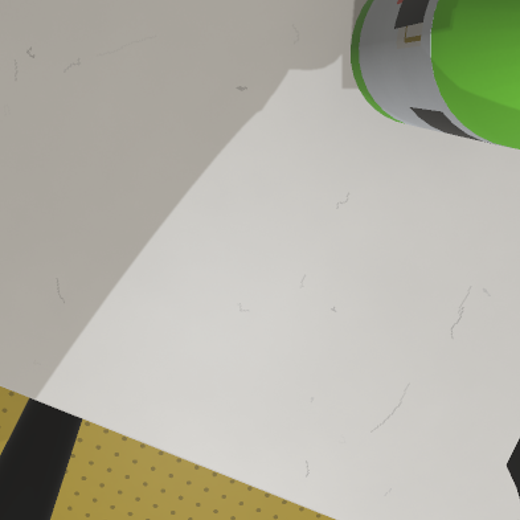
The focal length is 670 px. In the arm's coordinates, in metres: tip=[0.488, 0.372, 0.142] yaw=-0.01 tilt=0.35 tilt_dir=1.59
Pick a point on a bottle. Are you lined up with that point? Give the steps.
Bottle: at (519, 44)
Where the gripper would land: (211, 220)
Offset right in the picture: about 0.064 m
Offset up in the picture: about 0.068 m
Picture right, in the arm's axes = (cos(yaw), sin(yaw)) = (cos(-0.01), sin(-0.01)) = (1.000, -0.010)
Picture up, in the arm's axes = (-sin(yaw), cos(yaw)) = (0.010, 1.000)
Move = offset right * picture right + offset up * picture up = 0.064 * (1.000, -0.010) + 0.068 * (0.010, 1.000) = (0.065, 0.067) m
Target = tip + move = (0.488, 0.372) + (0.065, 0.067) = (0.553, 0.439) m
Distance to move = sqrt(0.065^2 + 0.067^2) = 0.093 m
Lined up (within 0.02 m)? 0.093 >= 0.02, so no
